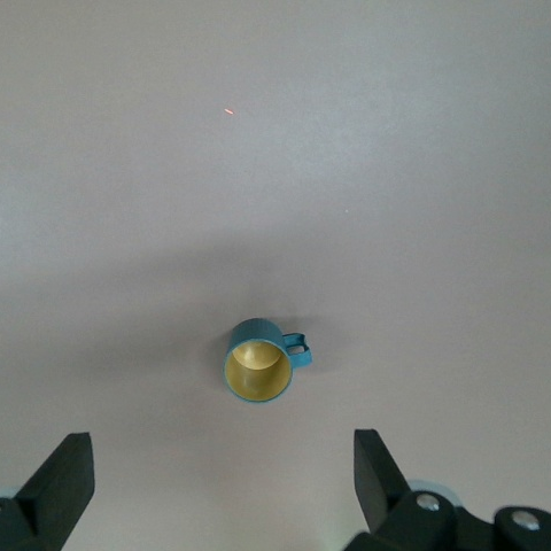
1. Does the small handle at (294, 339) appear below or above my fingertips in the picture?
In the picture, the small handle at (294, 339) is above the fingertips.
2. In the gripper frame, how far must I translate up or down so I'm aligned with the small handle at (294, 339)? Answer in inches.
Go 2.7 inches down.
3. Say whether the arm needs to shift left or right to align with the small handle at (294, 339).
Right, that's it.
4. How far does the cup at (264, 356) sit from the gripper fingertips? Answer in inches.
Close to 17.6 inches.
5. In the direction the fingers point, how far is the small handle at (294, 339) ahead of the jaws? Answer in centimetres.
40.8 centimetres in the pointing direction.
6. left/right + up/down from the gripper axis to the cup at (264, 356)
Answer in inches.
It's 1.2 inches right and 3.9 inches down in the gripper's frame.
